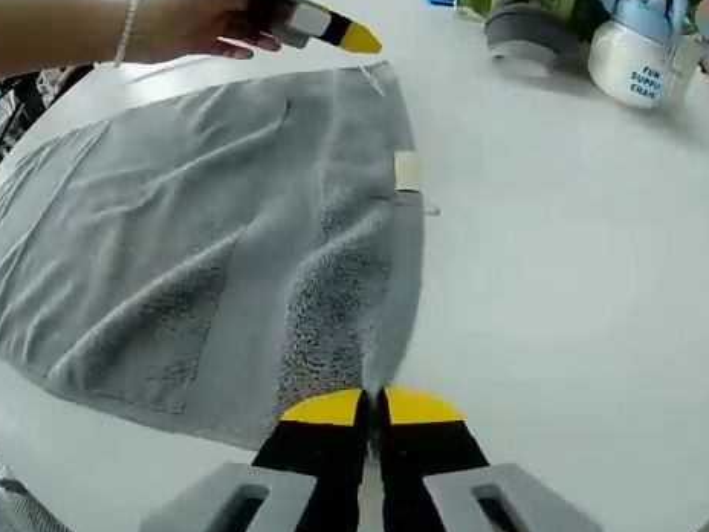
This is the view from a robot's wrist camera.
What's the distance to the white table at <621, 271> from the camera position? Maybe 5.6 in.
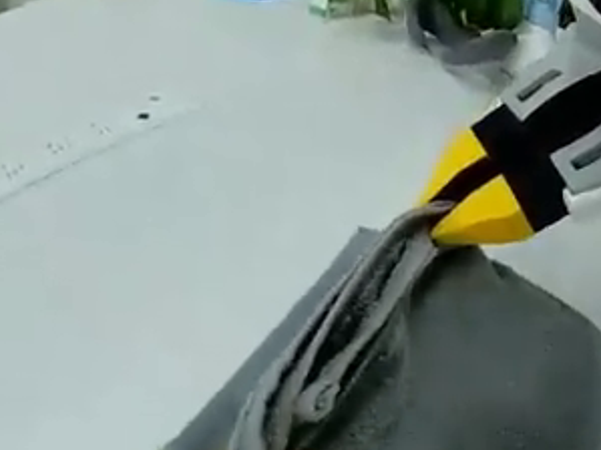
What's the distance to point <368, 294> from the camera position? Maybe 6.3 in.
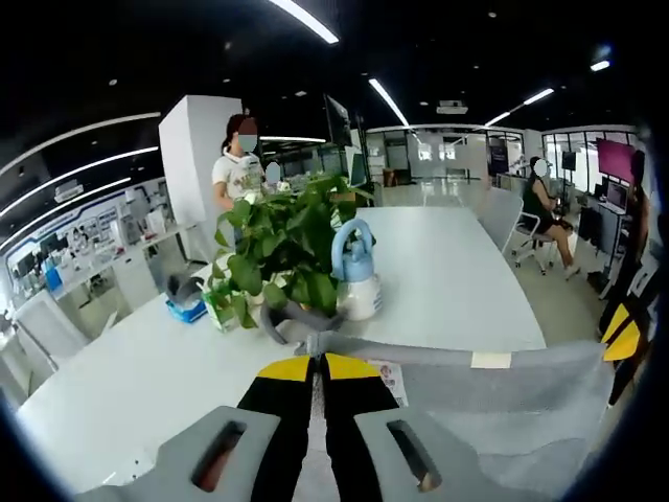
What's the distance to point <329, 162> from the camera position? Maybe 213.3 in.
